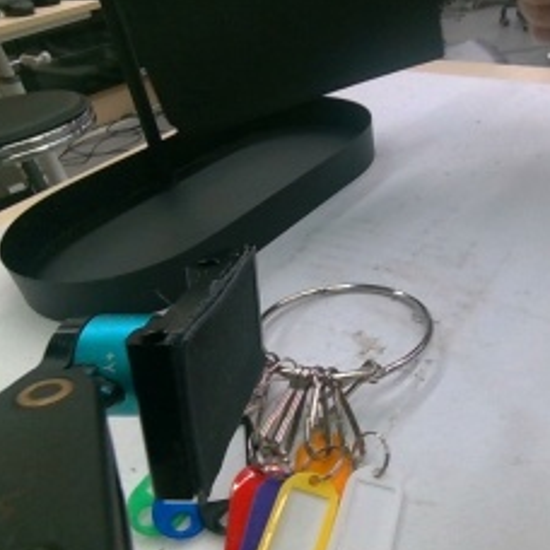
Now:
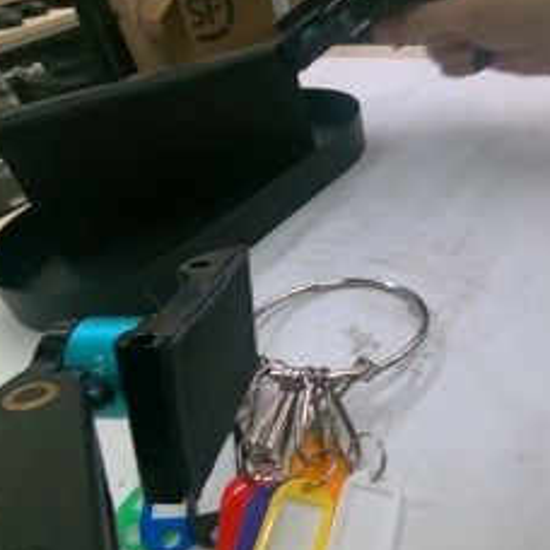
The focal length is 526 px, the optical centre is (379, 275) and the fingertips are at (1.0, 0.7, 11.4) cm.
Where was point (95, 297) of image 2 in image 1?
[107, 290]
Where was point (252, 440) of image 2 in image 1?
[261, 433]
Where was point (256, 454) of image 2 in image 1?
[265, 447]
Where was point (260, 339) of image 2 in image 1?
[269, 339]
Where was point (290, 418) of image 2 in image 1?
[299, 414]
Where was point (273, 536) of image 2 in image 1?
[280, 525]
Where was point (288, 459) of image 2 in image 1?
[295, 453]
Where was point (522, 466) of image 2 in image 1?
[517, 470]
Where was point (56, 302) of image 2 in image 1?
[70, 292]
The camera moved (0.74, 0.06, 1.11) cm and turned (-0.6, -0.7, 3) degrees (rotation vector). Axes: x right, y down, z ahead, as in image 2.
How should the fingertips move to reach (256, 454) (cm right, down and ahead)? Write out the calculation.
Same point in image 1: (265, 447)
Lens distortion: small
Corrected for the turn = (265, 447) rotated by (0.6, 0.7, -3) degrees = (281, 446)
Disparity in x = 281 − 256 = 25 px
Pixels from centre = 281 − 379 = -98 px
Depth = (focal length × move right − pixels from centre × move ahead) / disparity = (526 × 0.74 − (-98) × 1.11) / 25 = (389.24 − (-108.78)) / 25 = 498.02 / 25 = 19.9 cm
Right of the camera = (x − centre x) × depth / focal length = (256 − 379) × 19.9 / 526 = -4.7 cm
Down from the camera = (y − centre y) × depth / focal length = (454 − 275) × 19.9 / 526 = 6.8 cm
Offset = (right, down, depth) − fingertips = (-4.7, 6.8, 19.9) − (1.0, 0.7, 11.4) = (-5.7, 6.1, 8.5) cm
Between the fingers? no
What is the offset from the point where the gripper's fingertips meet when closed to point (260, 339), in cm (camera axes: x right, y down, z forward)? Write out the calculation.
Same point in image 1: (269, 339)
Lens distortion: small
Corrected for the turn = (269, 339) rotated by (0.6, 0.7, -3) degrees = (279, 339)
Disparity in x = 279 − 260 = 19 px
Pixels from centre = 279 − 379 = -100 px
Depth = (focal length × move right − pixels from centre × move ahead) / disparity = (526 × 0.74 − (-100) × 1.11) / 19 = (389.24 − (-111)) / 19 = 500.24 / 19 = 26.3 cm
Right of the camera = (x − centre x) × depth / focal length = (260 − 379) × 26.3 / 526 = -6.0 cm
Down from the camera = (y − centre y) × depth / focal length = (339 − 275) × 26.3 / 526 = 3.2 cm
Offset = (right, down, depth) − fingertips = (-6.0, 3.2, 26.3) − (1.0, 0.7, 11.4) = (-7.0, 2.5, 14.9) cm
Between the fingers? no
